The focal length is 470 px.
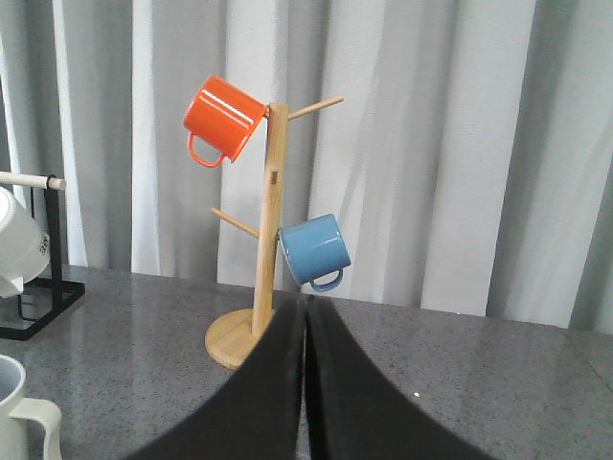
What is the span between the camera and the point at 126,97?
69.1cm

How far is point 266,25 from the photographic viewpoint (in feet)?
2.02

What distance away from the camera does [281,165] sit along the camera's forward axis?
0.51 meters

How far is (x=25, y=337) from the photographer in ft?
1.77

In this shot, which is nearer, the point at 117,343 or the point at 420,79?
the point at 117,343

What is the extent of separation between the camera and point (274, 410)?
67 mm

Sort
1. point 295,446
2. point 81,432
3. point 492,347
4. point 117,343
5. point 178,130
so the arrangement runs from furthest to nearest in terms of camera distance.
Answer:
point 178,130
point 492,347
point 117,343
point 81,432
point 295,446

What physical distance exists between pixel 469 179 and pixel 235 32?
14.64 inches

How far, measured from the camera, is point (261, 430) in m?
0.06

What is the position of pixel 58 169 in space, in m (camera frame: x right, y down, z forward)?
(-0.375, -0.076, 0.731)

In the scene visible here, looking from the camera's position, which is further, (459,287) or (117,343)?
(459,287)

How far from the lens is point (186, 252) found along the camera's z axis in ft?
2.45

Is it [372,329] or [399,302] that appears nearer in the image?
[372,329]

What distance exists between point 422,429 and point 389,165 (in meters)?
0.61

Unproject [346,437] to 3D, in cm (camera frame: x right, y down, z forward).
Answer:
(0.5, 2.8, 6.0)

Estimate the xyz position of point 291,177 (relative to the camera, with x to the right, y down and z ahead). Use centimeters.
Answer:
(-1.7, -6.1, 69.9)

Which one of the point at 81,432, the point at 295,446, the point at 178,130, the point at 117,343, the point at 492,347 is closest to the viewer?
the point at 295,446

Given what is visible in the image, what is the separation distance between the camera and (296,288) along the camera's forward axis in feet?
2.40

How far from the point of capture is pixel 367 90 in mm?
621

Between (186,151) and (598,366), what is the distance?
627 millimetres

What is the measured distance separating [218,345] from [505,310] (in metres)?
0.43

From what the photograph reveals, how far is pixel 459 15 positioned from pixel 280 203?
33.2cm

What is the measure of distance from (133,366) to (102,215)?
1.005ft
